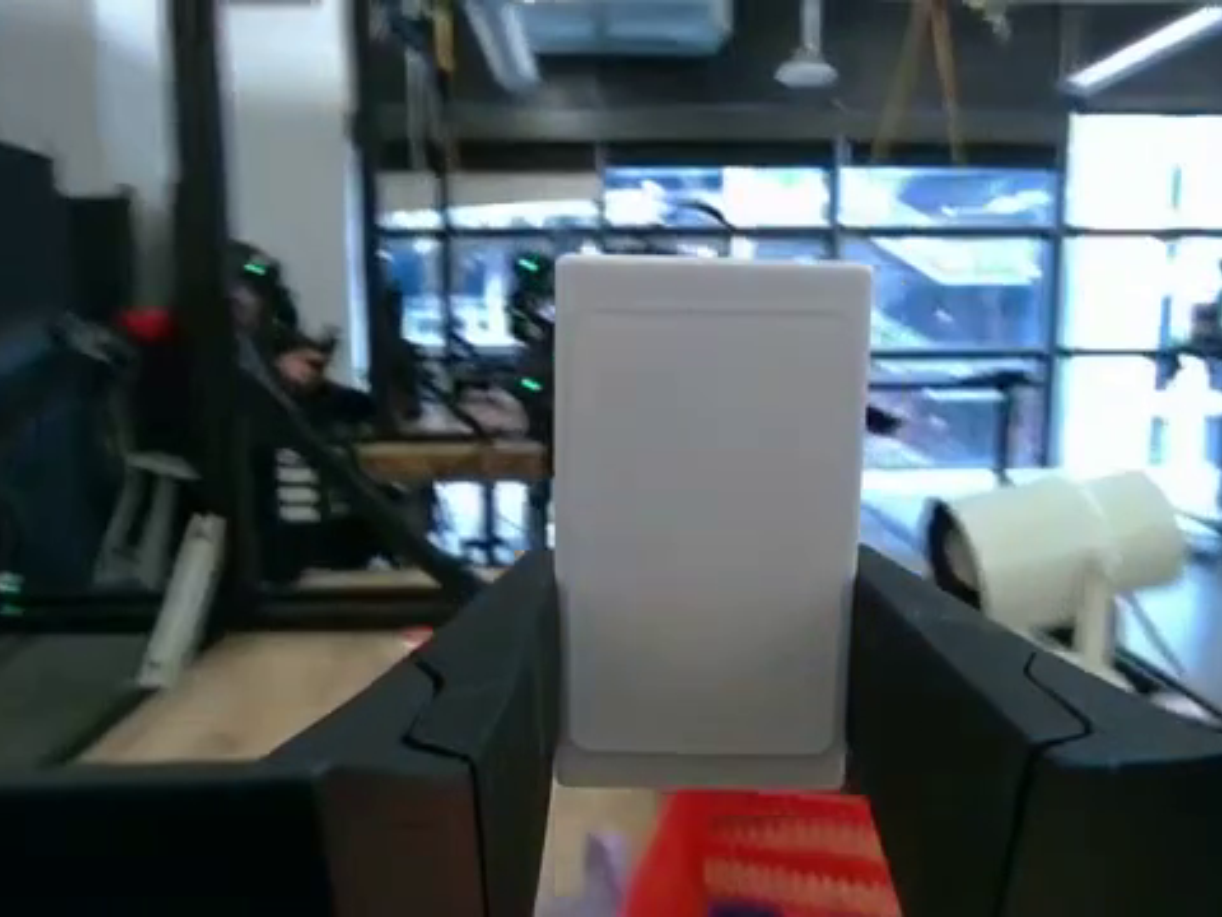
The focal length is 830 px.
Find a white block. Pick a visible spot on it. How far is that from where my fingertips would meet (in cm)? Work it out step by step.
Where the fingertips would meet: at (712, 593), depth ≈ 10.9 cm
White block: at (711, 500), depth ≈ 9.6 cm
Forward = object depth - fingertip depth = 9.6 - 10.9 = -1.3 cm
Right of the fingertips ≈ -0.1 cm
Down from the fingertips ≈ -1.3 cm
Distance = sqrt(forward^2 + right^2 + down^2) = sqrt((-1.3)^2 + (-0.1)^2 + (-1.3)^2) = 1.8 cm
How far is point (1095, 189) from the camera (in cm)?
419.1
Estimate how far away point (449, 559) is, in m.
0.747
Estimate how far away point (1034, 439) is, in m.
4.309
